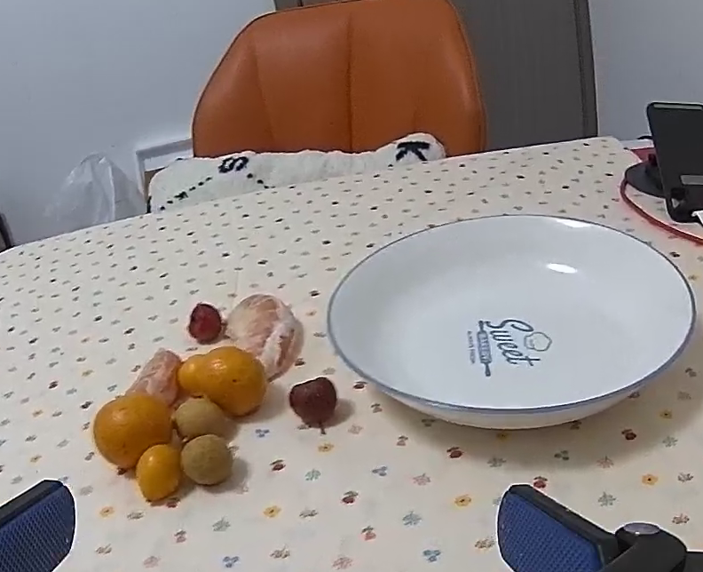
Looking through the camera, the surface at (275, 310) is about 42.6 centimeters away.
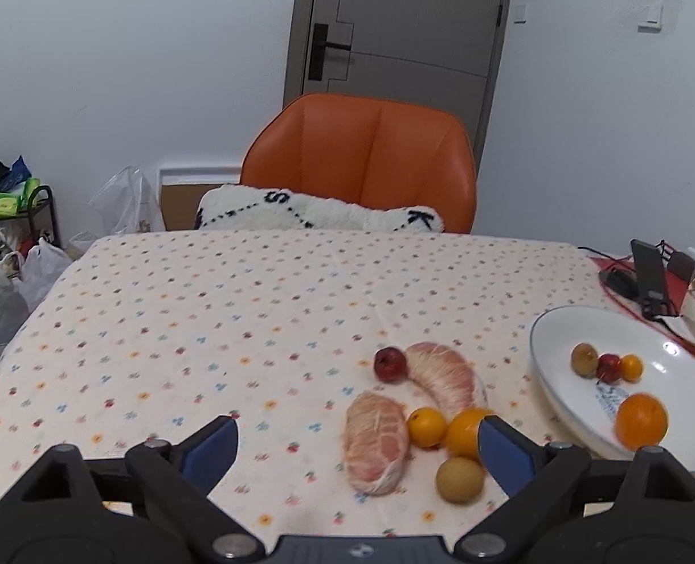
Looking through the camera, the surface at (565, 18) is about 115.2 centimeters away.
